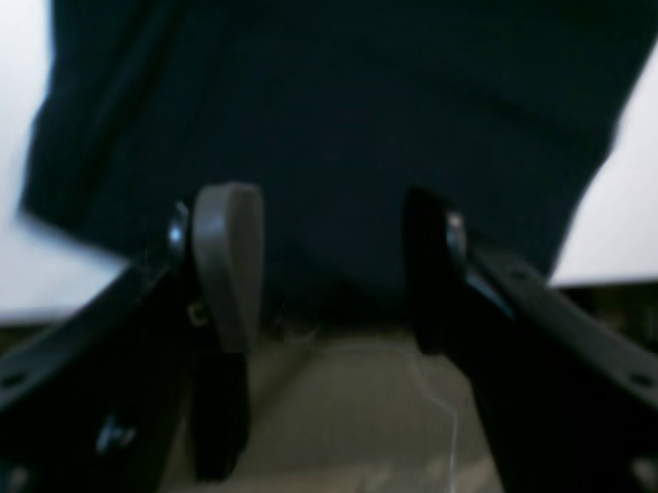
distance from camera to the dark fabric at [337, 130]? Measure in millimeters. 150mm
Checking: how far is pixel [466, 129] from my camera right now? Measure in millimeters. 155mm
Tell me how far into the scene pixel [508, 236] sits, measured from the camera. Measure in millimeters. 158mm
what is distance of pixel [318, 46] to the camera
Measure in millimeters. 149mm
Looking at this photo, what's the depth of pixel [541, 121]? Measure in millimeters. 159mm
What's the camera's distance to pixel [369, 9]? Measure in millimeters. 151mm
